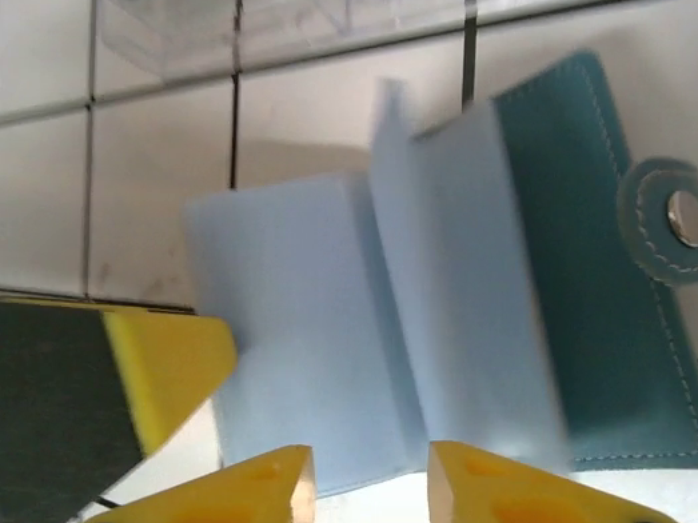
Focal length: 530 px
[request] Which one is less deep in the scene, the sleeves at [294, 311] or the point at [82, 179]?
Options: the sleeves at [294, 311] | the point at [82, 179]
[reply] the sleeves at [294, 311]
